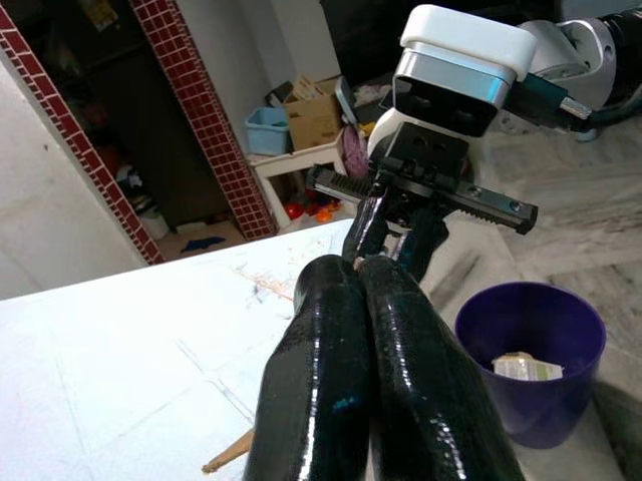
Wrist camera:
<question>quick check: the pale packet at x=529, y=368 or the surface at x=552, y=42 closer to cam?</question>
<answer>surface at x=552, y=42</answer>
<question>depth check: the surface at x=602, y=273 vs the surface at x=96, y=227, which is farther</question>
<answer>surface at x=602, y=273</answer>
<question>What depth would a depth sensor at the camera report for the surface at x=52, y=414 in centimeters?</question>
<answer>40.7</answer>
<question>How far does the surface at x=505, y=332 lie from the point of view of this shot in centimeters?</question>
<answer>97.6</answer>
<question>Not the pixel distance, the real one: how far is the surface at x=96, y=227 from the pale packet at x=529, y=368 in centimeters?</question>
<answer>112.2</answer>
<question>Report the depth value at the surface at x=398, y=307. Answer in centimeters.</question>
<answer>6.9</answer>
